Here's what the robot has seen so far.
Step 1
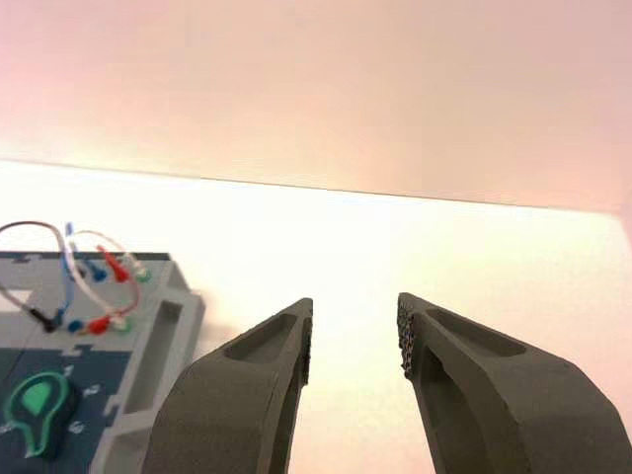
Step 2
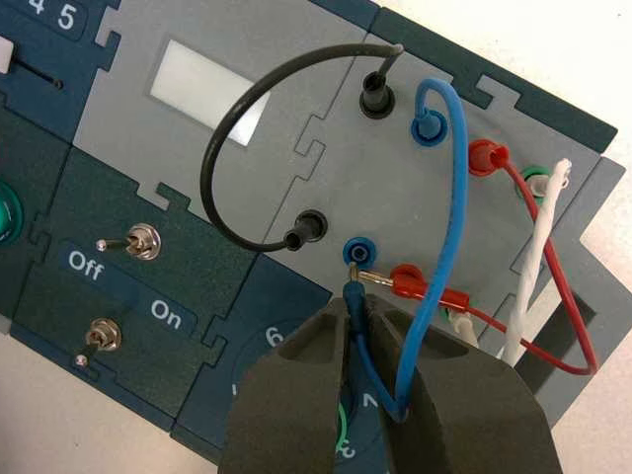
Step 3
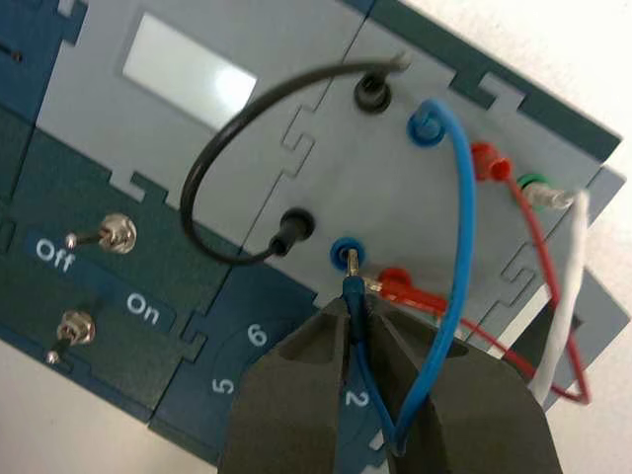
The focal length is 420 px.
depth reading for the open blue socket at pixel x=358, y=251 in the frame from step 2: 175 mm.
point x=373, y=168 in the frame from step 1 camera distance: 527 mm.
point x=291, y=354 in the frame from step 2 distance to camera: 91 mm.
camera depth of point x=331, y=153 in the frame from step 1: 522 mm.
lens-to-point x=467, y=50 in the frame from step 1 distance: 405 mm.
